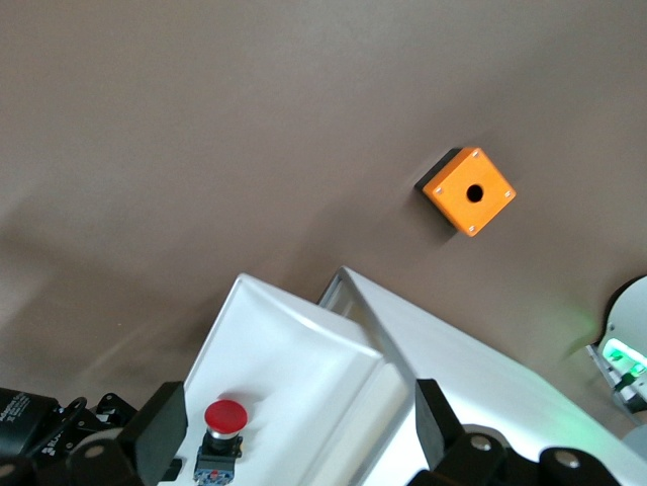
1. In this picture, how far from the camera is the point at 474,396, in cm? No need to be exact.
28 cm
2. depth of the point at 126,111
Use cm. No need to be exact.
44 cm
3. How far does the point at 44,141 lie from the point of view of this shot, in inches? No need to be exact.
17 in
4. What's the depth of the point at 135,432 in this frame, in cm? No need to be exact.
11 cm
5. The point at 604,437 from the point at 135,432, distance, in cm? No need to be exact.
45 cm
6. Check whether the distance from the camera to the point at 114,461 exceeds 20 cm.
no
